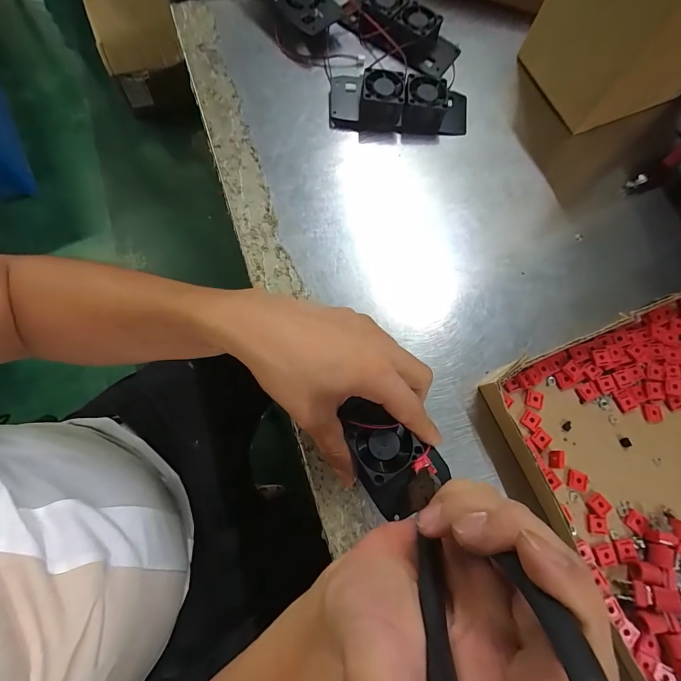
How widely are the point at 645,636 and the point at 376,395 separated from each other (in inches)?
9.65

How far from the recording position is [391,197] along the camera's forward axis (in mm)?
332

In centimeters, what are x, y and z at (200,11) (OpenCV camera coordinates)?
(-15.5, -36.4, 39.4)

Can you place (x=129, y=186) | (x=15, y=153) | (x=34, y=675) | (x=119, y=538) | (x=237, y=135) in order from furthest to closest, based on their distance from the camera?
(x=129, y=186)
(x=15, y=153)
(x=237, y=135)
(x=119, y=538)
(x=34, y=675)

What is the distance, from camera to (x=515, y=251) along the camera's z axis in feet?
1.067

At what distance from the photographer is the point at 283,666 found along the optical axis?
198mm

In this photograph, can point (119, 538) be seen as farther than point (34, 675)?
Yes

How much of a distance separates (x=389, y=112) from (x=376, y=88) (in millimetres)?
26

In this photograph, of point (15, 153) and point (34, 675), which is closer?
point (34, 675)

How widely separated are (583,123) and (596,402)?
282 millimetres

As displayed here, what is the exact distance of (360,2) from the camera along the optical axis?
387mm

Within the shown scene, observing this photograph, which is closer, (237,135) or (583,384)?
(583,384)

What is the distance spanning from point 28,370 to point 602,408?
1.331 meters

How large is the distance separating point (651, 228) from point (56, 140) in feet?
6.430

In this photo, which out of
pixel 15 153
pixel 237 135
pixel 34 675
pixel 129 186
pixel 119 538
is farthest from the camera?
pixel 129 186

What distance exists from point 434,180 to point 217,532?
478 mm

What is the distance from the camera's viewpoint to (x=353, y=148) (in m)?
0.348

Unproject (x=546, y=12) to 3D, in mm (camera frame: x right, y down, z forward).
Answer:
(203, -323, 350)

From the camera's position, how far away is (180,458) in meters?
0.468

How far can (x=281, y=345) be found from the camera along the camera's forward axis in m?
0.200

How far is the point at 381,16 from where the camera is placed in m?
0.376

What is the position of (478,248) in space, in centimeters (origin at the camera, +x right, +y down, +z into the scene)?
(12.6, -8.4, 32.4)

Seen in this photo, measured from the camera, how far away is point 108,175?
63.68 inches
